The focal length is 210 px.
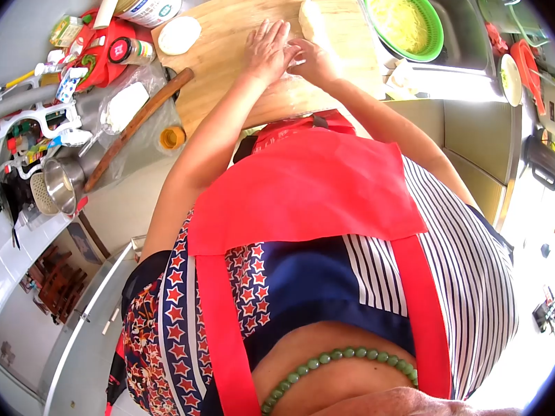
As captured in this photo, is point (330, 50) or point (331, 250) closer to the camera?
point (331, 250)

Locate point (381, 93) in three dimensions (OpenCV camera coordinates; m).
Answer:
(0.253, -0.274, 0.414)

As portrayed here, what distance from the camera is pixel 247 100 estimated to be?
32.4 centimetres

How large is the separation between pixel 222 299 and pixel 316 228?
0.084 m

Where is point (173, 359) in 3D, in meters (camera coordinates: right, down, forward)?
(-0.075, 0.112, 0.113)

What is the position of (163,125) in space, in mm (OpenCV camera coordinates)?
(-293, -215, 466)

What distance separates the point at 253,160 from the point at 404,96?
478 mm

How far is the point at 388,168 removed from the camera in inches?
7.39

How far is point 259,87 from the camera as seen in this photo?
1.083ft

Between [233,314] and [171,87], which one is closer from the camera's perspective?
[233,314]

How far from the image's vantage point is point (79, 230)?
6.070 feet

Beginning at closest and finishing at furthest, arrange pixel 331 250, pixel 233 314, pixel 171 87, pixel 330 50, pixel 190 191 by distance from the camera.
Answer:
pixel 233 314
pixel 331 250
pixel 190 191
pixel 330 50
pixel 171 87

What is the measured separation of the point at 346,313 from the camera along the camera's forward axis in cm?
11.2

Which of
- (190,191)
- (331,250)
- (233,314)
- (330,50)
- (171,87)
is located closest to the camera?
(233,314)

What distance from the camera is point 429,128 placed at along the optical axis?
3.935 feet

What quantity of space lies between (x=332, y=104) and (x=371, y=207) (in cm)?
38.2

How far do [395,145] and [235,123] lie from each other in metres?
0.235

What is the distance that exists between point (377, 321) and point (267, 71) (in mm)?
387

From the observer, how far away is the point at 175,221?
222 mm

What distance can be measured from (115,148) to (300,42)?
0.554 metres

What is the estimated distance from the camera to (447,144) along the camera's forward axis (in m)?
1.159

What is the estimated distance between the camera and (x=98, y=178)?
1.753ft

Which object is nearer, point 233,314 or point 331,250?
point 233,314
